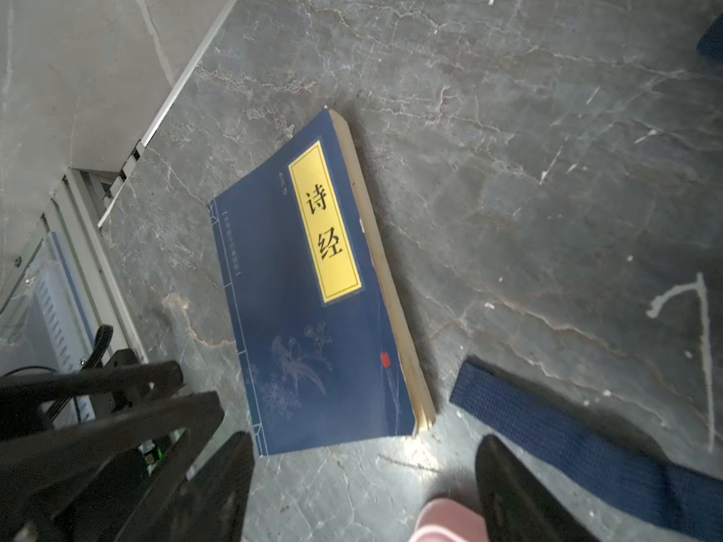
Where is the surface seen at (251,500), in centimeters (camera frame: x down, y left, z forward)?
(5.3, 2.7, 7.7)

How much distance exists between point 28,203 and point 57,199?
3.1cm

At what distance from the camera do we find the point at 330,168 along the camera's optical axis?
0.635 ft

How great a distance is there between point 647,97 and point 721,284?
8.5cm

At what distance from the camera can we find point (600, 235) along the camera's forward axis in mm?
149

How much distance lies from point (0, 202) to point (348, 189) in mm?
429

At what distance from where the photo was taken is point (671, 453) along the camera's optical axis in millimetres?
135

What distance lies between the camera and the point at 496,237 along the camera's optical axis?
169mm

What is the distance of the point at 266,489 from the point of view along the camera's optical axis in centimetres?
22.6

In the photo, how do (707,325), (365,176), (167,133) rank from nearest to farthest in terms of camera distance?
(707,325), (365,176), (167,133)

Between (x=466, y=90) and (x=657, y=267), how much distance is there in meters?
0.128

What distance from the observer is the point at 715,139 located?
133mm

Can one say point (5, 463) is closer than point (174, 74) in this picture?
Yes

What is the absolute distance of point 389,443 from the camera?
18.9 centimetres

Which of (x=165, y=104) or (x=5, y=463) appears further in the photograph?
(x=165, y=104)

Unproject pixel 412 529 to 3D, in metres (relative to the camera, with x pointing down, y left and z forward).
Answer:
(0.140, -0.030, 0.181)

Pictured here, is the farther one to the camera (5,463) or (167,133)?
(167,133)

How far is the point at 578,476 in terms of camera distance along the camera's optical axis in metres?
0.144

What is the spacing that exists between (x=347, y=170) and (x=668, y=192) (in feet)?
0.516

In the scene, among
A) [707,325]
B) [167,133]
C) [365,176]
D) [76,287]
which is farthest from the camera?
[76,287]

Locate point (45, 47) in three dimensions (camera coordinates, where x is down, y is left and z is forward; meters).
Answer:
(-0.190, 0.285, 0.285)

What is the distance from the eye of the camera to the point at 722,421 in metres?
0.129

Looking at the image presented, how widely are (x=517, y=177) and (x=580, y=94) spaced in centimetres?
4.7
